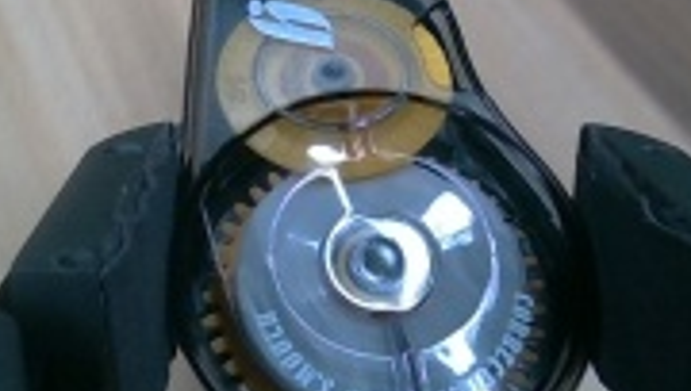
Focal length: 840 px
Query: From where this photo was taken, how far away is the correction tape dispenser near <343, 254> (cm)? Answer in JSON.
Result: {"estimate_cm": 8.9}
Query: Roughly how far is pixel <40, 354> from the correction tape dispenser near <343, 254> in the actual scene (cm)? Answer in JSON.
Result: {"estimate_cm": 3.2}
Query: Tell me how far into the scene pixel <405, 155> sits, measured from the camera. [cm] Answer in JSON.
Result: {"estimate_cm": 9.3}
